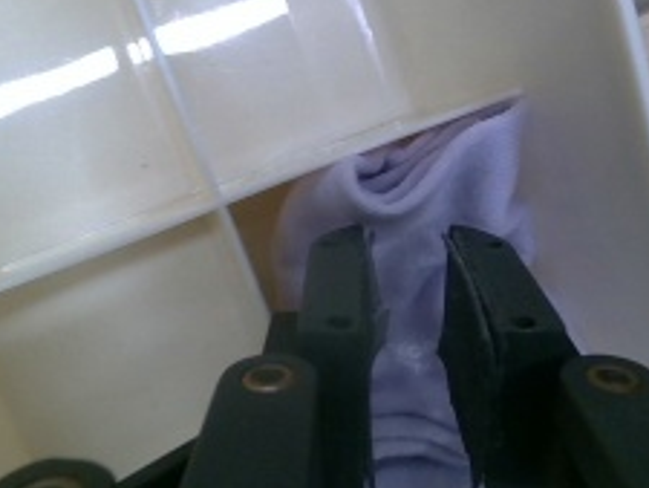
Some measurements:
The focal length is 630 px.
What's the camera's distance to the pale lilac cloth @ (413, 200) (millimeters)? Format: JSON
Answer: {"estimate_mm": 96}
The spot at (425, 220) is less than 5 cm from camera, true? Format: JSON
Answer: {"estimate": false}
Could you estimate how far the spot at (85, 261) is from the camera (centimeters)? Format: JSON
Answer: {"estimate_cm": 14.0}
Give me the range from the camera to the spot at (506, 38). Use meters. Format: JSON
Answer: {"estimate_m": 0.110}
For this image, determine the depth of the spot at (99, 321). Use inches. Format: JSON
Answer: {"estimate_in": 5.6}
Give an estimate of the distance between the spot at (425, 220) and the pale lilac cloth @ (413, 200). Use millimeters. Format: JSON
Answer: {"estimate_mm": 5}
